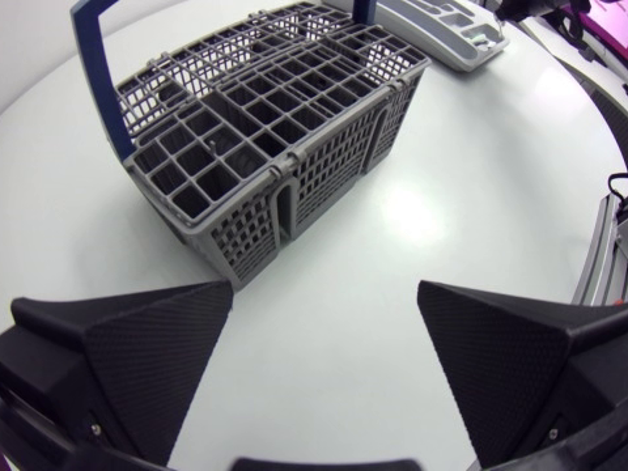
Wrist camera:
[request] How far from the camera would you say the spot at pixel (138, 76) is?
[reply] 6.5 in, roughly.
[request] The spot at pixel (223, 287) is how far from the camera?
[reply] I'd say 3.9 in.
[request] Give me the depth of the spot at pixel (182, 410).
[reply] About 2.8 in.
[request] Of the two, the spot at pixel (207, 224) and the spot at pixel (403, 264), which is closest to the camera?
[reply] The closer one is the spot at pixel (207, 224).
[request] Quick one: depth of the spot at pixel (190, 317)?
[reply] About 3.1 in from the camera.
